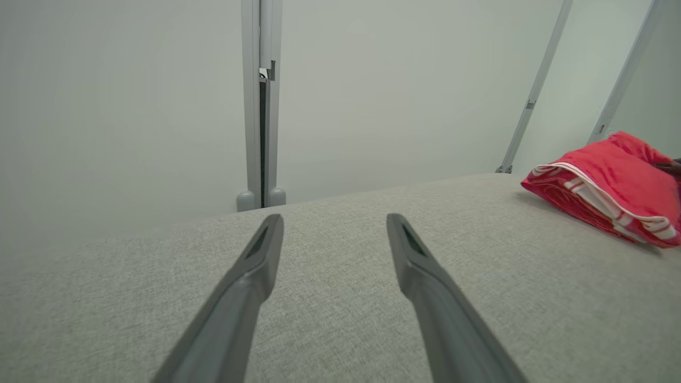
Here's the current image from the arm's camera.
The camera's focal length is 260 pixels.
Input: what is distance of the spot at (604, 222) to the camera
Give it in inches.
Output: 11.7 in
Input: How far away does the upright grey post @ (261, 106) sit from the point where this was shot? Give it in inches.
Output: 20.7 in
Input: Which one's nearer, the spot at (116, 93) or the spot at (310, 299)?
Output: the spot at (310, 299)
